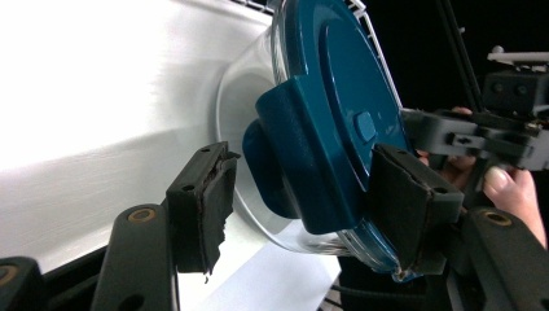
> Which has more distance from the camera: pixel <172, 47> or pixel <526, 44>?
Pixel <526, 44>, I'd say.
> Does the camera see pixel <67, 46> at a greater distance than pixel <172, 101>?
Nope.
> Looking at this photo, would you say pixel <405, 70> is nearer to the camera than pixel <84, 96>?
Nope.
